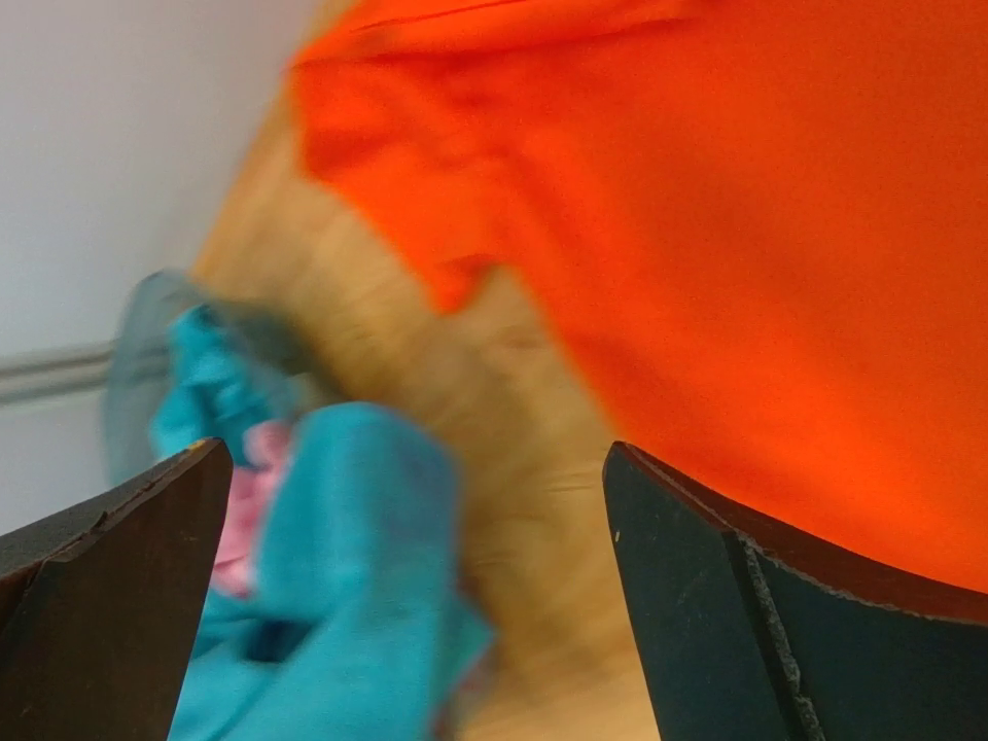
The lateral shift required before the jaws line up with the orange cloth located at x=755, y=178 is 12.7 centimetres right.
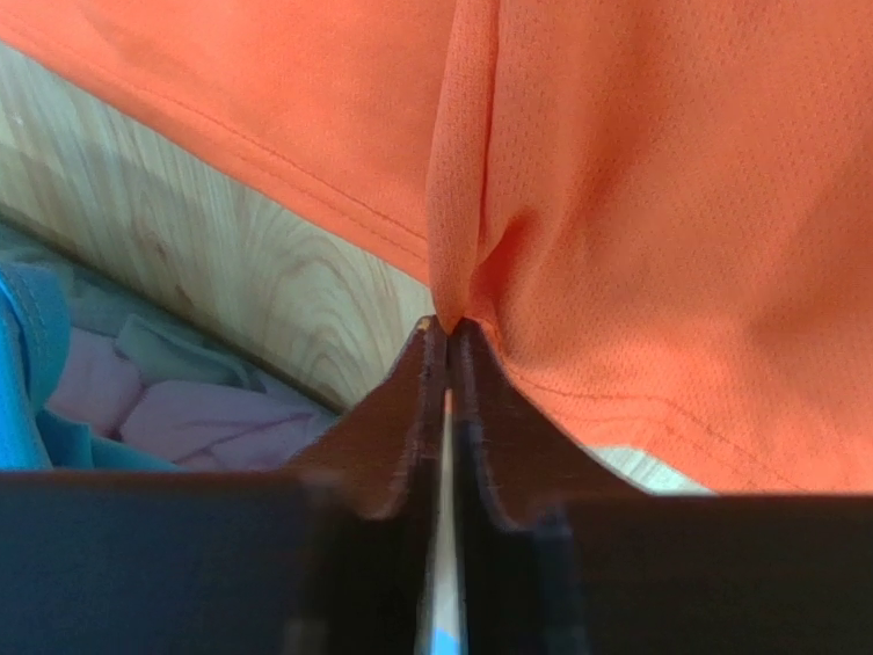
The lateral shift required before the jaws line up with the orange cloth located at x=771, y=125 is 5.0 centimetres right.
